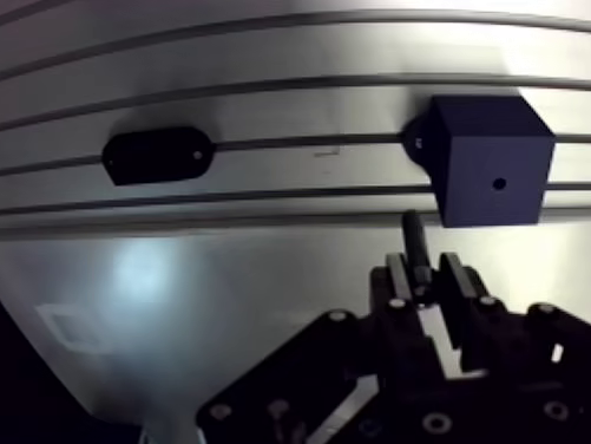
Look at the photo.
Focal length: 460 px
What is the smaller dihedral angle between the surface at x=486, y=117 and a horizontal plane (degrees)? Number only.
86
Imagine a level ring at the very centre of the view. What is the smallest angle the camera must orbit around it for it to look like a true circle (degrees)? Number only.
36
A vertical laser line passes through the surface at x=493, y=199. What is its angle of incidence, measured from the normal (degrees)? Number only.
1
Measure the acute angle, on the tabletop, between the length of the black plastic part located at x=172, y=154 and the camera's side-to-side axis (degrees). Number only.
3
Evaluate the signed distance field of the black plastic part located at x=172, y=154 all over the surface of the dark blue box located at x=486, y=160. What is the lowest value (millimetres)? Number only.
163
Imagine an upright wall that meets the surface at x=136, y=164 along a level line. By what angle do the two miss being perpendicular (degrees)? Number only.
23
